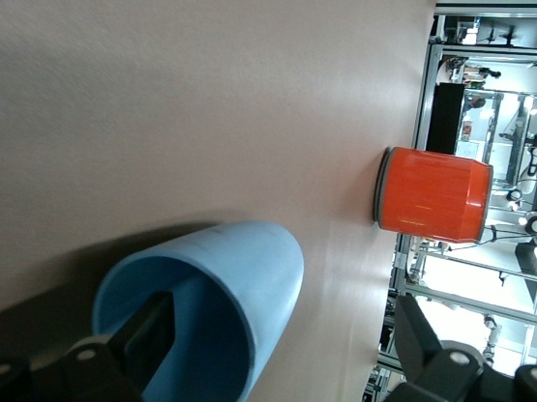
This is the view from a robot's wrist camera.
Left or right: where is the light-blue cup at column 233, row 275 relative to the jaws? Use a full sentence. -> For alignment with the light-blue cup at column 233, row 275, the direction of travel is left.
